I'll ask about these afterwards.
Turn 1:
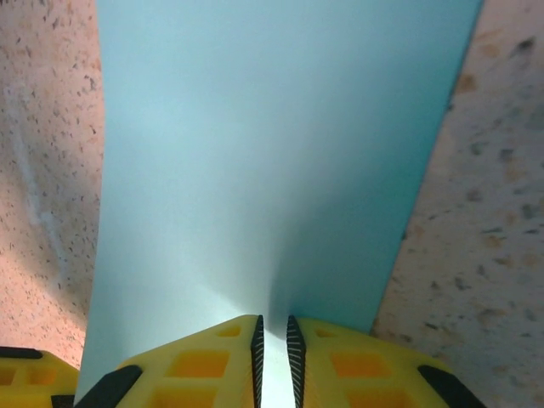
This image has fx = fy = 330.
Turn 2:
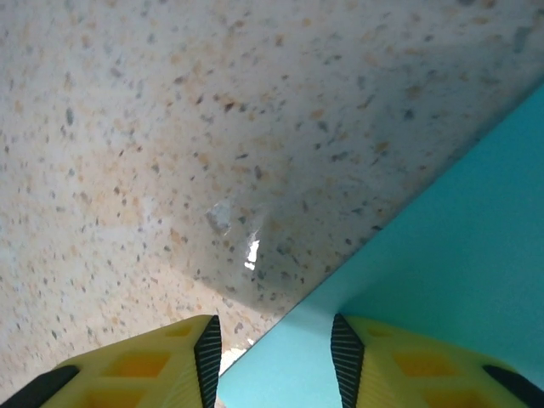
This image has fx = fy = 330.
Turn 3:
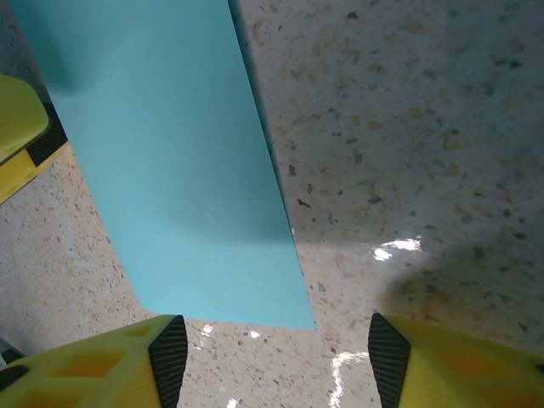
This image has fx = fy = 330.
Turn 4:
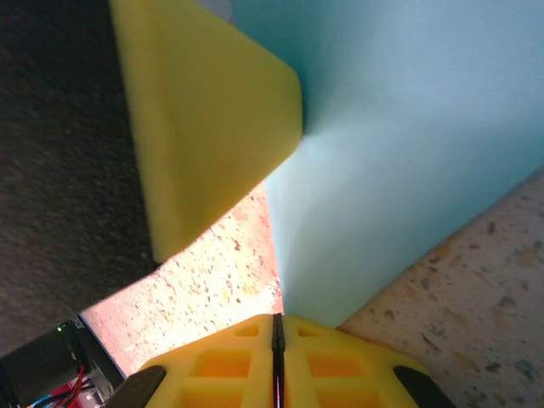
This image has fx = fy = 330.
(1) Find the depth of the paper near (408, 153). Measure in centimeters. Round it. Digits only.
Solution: 6
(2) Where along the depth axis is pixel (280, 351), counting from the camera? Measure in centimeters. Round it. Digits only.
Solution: 7
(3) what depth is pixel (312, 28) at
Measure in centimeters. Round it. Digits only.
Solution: 6
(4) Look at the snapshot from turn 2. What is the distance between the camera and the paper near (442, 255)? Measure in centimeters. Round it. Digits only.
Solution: 8
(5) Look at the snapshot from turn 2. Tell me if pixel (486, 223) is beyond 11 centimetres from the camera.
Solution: no
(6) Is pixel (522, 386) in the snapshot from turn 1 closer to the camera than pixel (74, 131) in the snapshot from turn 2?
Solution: yes
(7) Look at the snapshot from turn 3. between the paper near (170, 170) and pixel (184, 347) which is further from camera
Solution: paper near (170, 170)
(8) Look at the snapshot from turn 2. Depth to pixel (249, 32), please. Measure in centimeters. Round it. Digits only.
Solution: 8
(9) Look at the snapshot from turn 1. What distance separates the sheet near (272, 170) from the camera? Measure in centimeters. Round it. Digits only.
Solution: 8
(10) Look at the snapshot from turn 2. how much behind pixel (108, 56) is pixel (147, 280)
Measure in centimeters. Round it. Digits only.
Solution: 2
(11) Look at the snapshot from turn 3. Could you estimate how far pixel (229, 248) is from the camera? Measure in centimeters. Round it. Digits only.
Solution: 12
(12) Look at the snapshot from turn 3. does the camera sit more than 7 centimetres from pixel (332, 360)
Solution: yes
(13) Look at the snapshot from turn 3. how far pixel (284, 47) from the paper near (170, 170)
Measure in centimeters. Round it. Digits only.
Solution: 6
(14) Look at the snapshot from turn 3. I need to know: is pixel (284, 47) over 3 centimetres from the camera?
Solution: yes
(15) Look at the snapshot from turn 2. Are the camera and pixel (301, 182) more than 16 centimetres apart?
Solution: no
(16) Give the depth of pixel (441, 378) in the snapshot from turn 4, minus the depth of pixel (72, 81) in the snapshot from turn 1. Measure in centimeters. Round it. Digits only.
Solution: -4
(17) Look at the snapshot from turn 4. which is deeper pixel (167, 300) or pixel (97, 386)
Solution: pixel (97, 386)
